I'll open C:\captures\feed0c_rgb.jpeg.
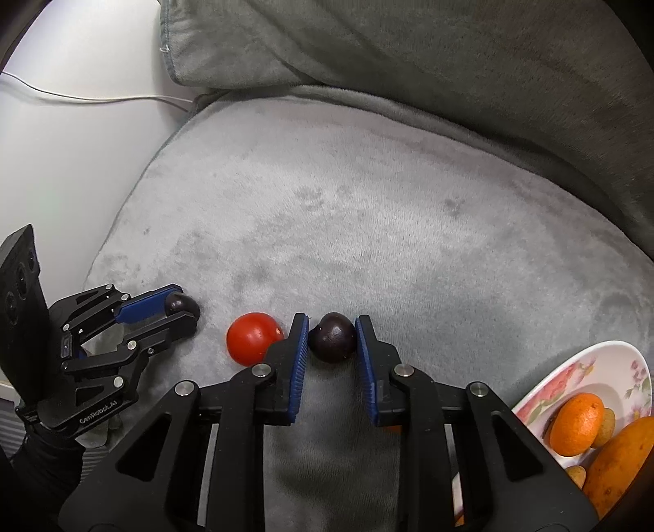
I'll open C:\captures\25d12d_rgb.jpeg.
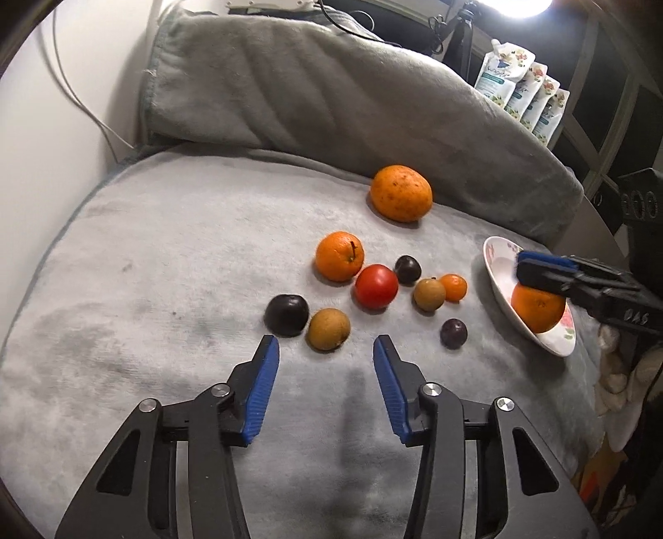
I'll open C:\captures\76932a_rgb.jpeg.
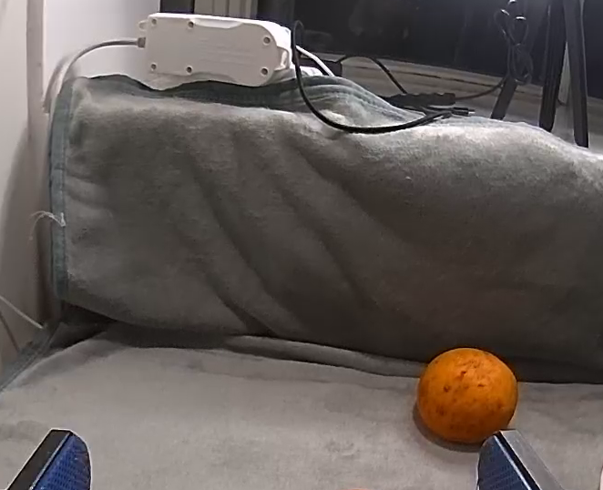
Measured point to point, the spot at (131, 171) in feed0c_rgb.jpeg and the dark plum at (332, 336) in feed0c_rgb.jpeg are 34.1 cm apart.
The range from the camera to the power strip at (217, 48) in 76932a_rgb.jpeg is 41.8 cm.
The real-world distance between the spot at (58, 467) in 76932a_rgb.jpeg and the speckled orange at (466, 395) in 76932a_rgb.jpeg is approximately 30.7 cm.
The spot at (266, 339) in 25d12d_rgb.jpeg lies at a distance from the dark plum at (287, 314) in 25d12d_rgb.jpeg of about 3.2 cm.
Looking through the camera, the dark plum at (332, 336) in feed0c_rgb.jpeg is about 11.7 cm away.
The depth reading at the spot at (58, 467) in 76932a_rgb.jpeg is 9.4 cm.
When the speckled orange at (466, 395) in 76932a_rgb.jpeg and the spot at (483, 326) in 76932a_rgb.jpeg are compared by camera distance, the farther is the spot at (483, 326) in 76932a_rgb.jpeg.
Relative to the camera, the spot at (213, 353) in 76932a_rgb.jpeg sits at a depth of 45.0 cm.
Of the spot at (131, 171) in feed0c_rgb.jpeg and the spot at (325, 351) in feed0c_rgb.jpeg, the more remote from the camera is the spot at (131, 171) in feed0c_rgb.jpeg.
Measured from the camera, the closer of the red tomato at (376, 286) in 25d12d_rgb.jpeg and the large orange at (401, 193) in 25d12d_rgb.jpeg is the red tomato.
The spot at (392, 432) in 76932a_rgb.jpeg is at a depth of 37.6 cm.
